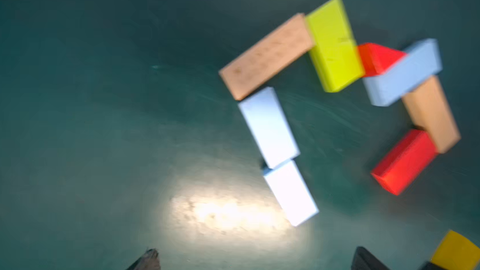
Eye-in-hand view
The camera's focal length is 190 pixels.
Question: What's the actual width across the light blue block located at (260, 107)?
Options: 3 centimetres | 2 centimetres
Answer: 3 centimetres

Question: Need the light blue block located at (260, 107)'s length.
Options: 4 centimetres | 6 centimetres | 2 centimetres
Answer: 6 centimetres

Question: Tell me the actual length of the tan block located at (289, 41).
Options: 12 centimetres | 34 centimetres | 8 centimetres | 20 centimetres
Answer: 8 centimetres

